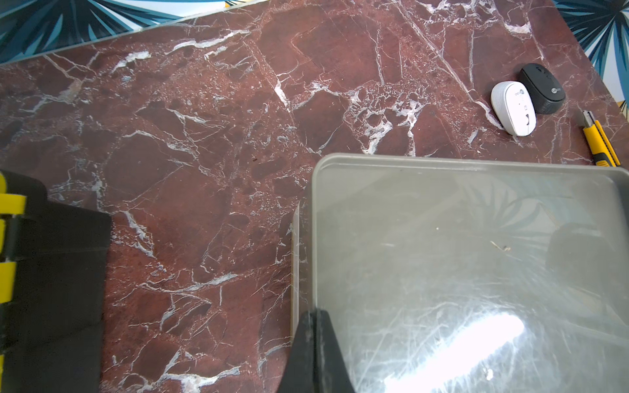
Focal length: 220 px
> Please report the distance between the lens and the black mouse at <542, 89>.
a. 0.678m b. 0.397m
b. 0.397m
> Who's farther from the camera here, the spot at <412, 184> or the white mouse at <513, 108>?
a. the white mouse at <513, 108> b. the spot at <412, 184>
a. the white mouse at <513, 108>
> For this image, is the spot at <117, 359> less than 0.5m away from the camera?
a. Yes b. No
a. Yes
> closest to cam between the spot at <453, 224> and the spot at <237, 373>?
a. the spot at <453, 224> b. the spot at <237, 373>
a. the spot at <453, 224>
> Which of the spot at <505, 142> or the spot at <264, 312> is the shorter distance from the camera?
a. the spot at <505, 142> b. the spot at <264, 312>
b. the spot at <264, 312>
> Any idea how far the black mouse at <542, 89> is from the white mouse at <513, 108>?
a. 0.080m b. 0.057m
a. 0.080m
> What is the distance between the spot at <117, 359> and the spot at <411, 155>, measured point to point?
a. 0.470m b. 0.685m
a. 0.470m
